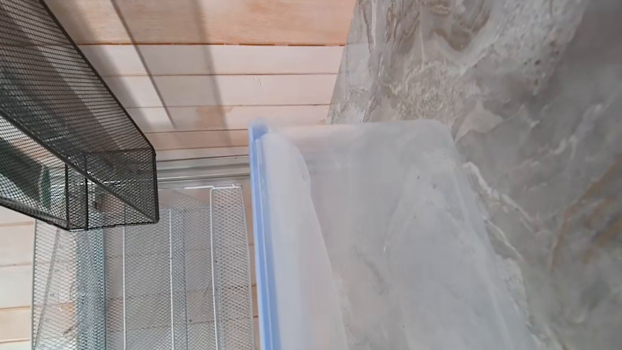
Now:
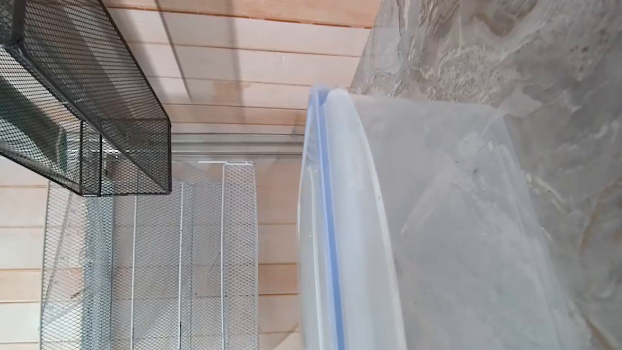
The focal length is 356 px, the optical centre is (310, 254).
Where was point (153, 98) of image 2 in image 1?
[135, 129]
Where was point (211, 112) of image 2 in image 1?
[196, 137]
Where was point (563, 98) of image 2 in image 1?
[522, 113]
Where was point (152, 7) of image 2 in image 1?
[127, 41]
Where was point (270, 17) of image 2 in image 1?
[245, 41]
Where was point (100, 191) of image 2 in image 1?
[87, 225]
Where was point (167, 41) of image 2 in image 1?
[145, 72]
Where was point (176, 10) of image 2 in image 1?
[150, 42]
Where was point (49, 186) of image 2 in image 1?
[36, 224]
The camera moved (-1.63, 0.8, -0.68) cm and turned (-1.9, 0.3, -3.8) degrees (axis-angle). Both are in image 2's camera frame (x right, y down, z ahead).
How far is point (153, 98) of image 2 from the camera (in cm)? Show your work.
In image 1: (135, 129)
Lens distortion: small, but non-square pixels can throw off triangulation
Depth ≈ 47.9 cm
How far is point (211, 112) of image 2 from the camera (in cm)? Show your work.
In image 1: (196, 137)
Lens distortion: small, but non-square pixels can throw off triangulation
Depth ≈ 59.9 cm
